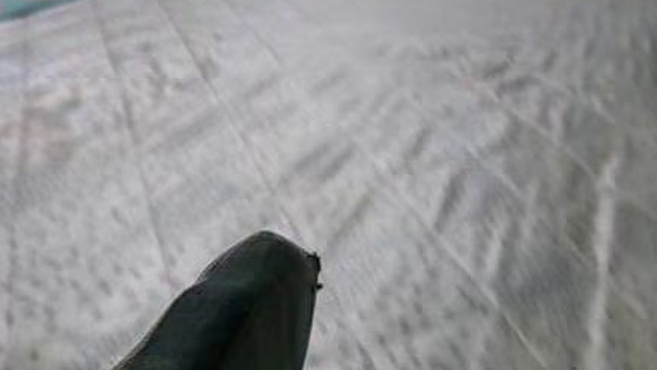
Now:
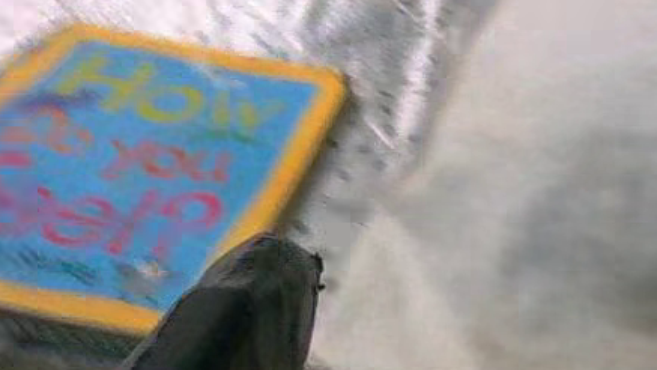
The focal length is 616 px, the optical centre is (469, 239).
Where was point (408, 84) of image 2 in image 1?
[590, 343]
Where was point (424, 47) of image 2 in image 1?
[600, 299]
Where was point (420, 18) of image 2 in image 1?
[594, 267]
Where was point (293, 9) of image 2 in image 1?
[487, 259]
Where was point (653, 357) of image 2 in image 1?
out of view
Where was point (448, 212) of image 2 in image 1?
out of view
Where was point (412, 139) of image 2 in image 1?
out of view
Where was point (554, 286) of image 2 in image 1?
out of view
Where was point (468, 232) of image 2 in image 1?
out of view
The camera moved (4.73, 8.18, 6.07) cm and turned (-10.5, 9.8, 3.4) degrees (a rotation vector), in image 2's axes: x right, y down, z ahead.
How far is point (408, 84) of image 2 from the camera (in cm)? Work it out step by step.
In image 1: (590, 343)
Lens distortion: small
With the camera's turn undone = (590, 343) rotated by (10.5, -9.8, -3.4) degrees = (484, 224)
Disparity in y = 224 - 84 = 140 px
Pixels from centre = 224 - 239 = -15 px
Depth = (focal length * move down - pixels from centre * move ahead) / disparity = (616 * 8.18 - (-15) * 6.07) / 140 = (5038.88 - (-91.05)) / 140 = 5129.93 / 140 = 36.6 cm
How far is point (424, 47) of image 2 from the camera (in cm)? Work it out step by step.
In image 1: (600, 299)
Lens distortion: small
With the camera's turn undone = (600, 299) rotated by (10.5, -9.8, -3.4) degrees = (492, 181)
Disparity in y = 181 - 47 = 134 px
Pixels from centre = 181 - 239 = -58 px
Depth = (focal length * move down - pixels from centre * move ahead) / disparity = (616 * 8.18 - (-58) * 6.07) / 134 = (5038.88 - (-352.06)) / 134 = 5390.94 / 134 = 40.2 cm
